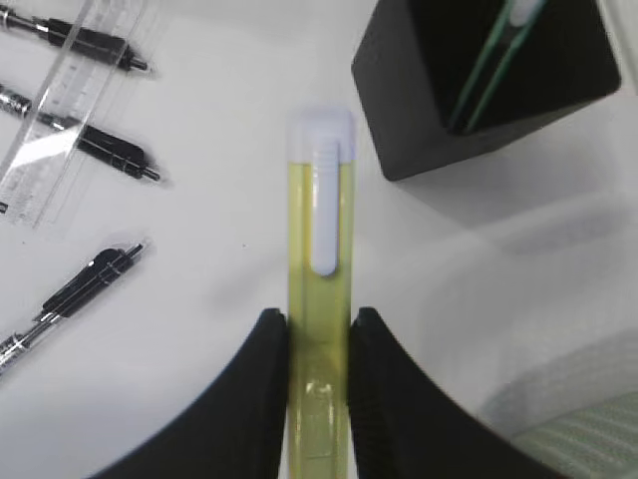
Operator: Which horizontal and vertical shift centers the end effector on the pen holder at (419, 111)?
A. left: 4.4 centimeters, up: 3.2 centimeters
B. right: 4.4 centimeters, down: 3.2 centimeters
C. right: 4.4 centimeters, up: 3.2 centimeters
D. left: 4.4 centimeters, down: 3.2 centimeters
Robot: C
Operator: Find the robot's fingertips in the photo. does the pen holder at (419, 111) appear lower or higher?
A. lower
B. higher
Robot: B
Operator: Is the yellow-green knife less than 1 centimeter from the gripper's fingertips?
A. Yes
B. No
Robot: B
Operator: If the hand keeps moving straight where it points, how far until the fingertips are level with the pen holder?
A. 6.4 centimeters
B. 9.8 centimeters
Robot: B
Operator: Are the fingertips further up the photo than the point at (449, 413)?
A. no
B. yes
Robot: B
